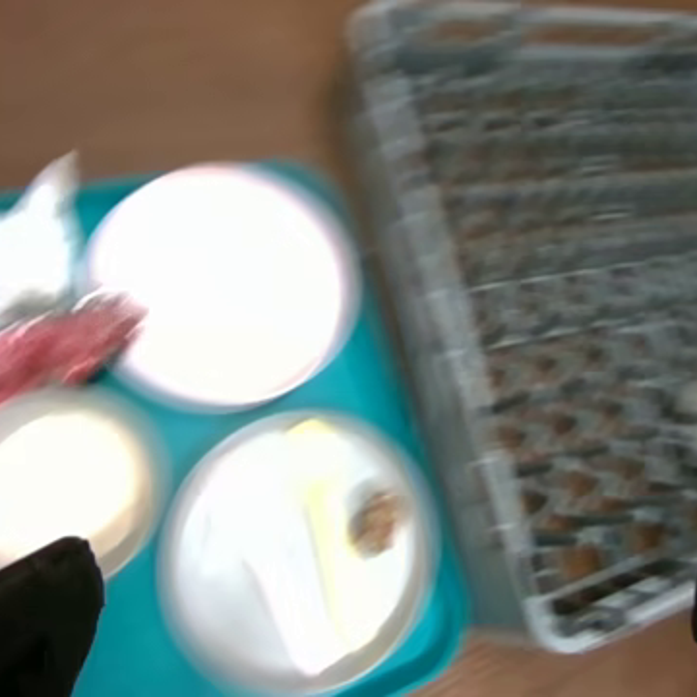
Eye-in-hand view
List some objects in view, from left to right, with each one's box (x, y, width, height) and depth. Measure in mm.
- white plate: [85, 165, 273, 244]; 486 mm
- white plate: [159, 412, 279, 281]; 418 mm

